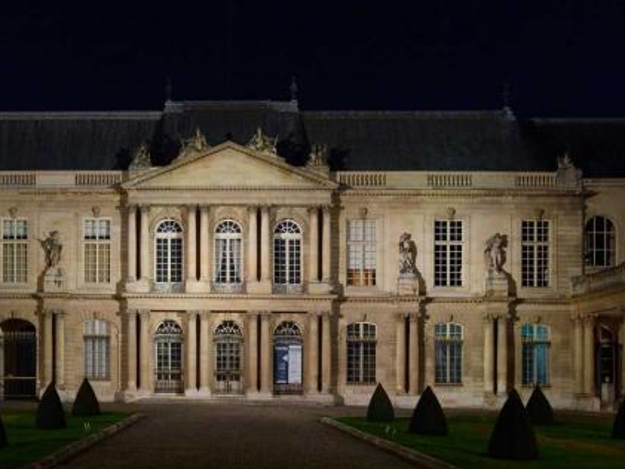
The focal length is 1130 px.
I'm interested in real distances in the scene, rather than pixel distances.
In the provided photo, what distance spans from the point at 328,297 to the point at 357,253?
2.34 metres

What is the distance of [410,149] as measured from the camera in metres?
49.1

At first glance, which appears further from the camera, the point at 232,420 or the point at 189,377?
the point at 189,377

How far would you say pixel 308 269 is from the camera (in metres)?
45.6

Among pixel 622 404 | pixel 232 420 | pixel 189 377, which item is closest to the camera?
pixel 622 404

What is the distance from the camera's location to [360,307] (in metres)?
45.9

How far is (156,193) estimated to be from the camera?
45.4 metres

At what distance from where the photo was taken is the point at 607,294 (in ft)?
136

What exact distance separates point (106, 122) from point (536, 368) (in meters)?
21.2

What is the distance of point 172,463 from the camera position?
18082mm

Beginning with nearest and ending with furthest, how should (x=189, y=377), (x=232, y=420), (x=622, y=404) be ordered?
(x=622, y=404) < (x=232, y=420) < (x=189, y=377)

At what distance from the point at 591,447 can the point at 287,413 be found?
45.3 feet

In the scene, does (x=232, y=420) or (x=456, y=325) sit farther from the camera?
(x=456, y=325)

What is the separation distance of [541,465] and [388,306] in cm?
2751

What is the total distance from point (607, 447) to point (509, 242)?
24.1 metres

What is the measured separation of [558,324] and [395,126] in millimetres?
11034

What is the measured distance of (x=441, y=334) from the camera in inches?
1823

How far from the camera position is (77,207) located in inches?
1815

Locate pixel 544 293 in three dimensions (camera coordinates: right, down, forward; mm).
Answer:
(9385, 2387, 46316)

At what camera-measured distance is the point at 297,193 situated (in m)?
45.4

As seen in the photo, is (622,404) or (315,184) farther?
(315,184)

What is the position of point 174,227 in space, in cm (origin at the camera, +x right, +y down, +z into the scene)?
(-562, -27, 4579)

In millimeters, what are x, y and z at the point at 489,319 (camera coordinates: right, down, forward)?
(7145, 3462, 46077)
